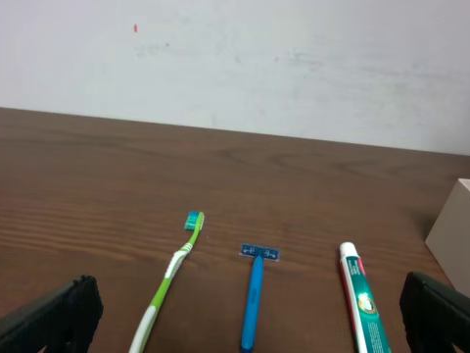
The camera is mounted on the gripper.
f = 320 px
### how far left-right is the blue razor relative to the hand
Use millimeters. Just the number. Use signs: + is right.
19

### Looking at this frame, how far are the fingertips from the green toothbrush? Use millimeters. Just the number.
270

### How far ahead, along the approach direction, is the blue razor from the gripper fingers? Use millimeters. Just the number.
191

